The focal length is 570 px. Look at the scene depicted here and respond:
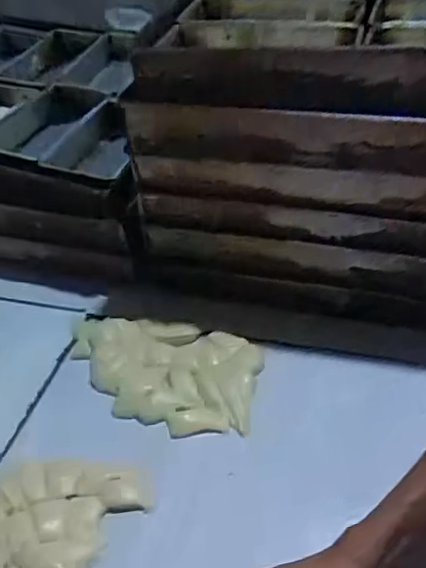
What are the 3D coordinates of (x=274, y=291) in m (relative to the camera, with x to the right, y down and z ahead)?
(0.083, 0.011, 0.755)

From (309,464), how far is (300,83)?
1.278ft

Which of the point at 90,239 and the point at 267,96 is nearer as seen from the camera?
the point at 267,96

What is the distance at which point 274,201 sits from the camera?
659 millimetres

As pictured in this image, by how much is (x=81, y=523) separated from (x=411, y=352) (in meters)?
0.450

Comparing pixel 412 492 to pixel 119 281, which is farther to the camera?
pixel 119 281

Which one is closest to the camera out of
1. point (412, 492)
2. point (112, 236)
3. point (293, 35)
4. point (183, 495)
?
point (412, 492)

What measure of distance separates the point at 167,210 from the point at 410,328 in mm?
342

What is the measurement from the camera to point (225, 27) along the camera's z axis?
0.660 meters

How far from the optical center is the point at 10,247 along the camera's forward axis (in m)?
0.850

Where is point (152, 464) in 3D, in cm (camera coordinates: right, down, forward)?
(-6.4, 19.2, 59.5)

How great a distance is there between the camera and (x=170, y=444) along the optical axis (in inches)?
24.23

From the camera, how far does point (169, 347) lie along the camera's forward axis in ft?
2.355

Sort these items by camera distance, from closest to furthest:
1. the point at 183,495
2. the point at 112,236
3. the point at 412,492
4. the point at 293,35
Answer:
the point at 412,492, the point at 183,495, the point at 293,35, the point at 112,236

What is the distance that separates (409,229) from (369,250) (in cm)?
5.2

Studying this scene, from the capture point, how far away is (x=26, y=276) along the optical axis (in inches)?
34.26

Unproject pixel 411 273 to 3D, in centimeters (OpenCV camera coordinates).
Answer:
(24.2, -1.2, 68.0)

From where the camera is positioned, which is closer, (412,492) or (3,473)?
(412,492)

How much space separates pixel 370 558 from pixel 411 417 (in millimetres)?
234

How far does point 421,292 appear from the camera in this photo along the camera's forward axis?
27.19 inches

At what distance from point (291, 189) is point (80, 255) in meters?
0.330

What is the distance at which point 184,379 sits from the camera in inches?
26.61

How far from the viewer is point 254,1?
2.565ft
